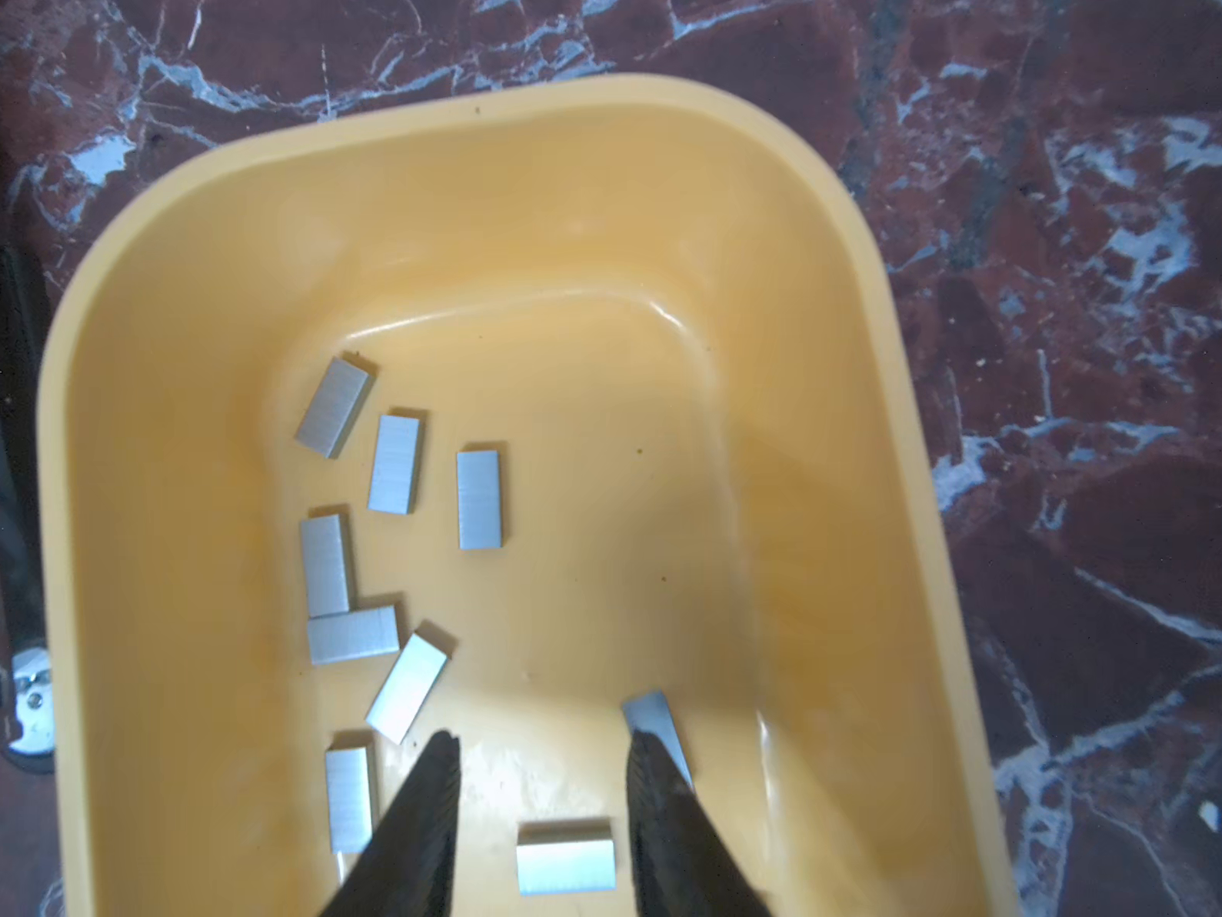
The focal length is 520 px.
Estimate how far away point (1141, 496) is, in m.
0.158
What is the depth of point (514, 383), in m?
0.161
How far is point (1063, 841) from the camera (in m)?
0.151
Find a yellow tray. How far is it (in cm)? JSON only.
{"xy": [590, 258], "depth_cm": 15.5}
